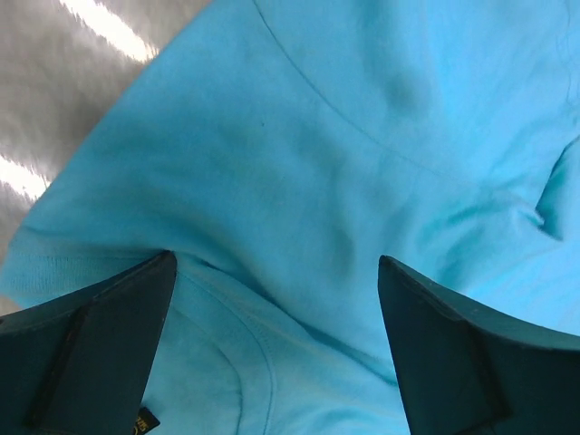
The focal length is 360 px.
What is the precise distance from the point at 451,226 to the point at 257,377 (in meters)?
0.14

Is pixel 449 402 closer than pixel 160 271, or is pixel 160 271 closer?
pixel 449 402

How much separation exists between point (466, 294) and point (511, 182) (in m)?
0.07

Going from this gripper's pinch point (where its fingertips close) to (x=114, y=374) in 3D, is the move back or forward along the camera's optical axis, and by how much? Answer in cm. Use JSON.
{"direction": "back", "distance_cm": 4.9}

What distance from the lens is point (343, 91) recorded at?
0.16m

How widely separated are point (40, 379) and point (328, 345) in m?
0.15

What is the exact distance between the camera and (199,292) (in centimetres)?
16.5

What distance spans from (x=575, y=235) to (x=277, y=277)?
8.45 inches

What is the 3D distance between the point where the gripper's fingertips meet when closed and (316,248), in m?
0.04

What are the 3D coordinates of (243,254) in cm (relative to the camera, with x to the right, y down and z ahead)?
(-2.1, 1.6, 16.4)

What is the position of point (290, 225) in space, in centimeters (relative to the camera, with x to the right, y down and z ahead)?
(0.1, 0.3, 16.9)

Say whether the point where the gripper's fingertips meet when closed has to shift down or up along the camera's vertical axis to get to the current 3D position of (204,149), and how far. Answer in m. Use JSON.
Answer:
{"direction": "up", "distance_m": 0.047}

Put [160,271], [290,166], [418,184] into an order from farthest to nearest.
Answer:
[418,184]
[290,166]
[160,271]

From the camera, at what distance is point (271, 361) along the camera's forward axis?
186 mm

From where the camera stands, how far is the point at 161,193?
14.4 centimetres

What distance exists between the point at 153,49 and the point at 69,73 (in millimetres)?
30

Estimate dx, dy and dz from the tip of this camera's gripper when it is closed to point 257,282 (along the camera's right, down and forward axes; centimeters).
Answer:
(-0.9, 1.2, 2.2)

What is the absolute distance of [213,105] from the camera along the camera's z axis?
141mm

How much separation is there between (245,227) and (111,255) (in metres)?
0.06

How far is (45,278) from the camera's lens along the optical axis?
137 mm

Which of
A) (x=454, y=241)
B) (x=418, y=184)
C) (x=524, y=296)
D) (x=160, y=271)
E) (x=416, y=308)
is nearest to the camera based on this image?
(x=416, y=308)

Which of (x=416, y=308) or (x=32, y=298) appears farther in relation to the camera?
(x=32, y=298)

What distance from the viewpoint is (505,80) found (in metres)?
0.19

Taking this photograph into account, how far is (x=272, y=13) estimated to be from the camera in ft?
0.45

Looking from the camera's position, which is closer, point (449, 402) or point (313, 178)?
point (449, 402)

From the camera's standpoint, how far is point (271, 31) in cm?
14.1

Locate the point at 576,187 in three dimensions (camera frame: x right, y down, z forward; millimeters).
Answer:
(188, -21, 229)
